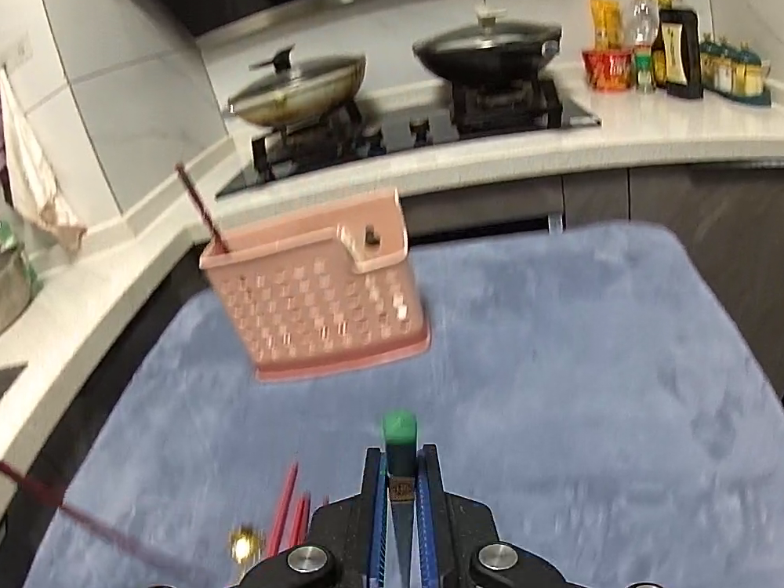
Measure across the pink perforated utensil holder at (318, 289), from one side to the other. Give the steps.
True size ≈ 16.0 cm
Edge pixels: (295, 213), (333, 372)
Size in the image = √((333 - 295)² + (372 - 213)²) = 163 px
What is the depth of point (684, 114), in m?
0.765
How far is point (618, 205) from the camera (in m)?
0.760
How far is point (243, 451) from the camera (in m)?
0.424
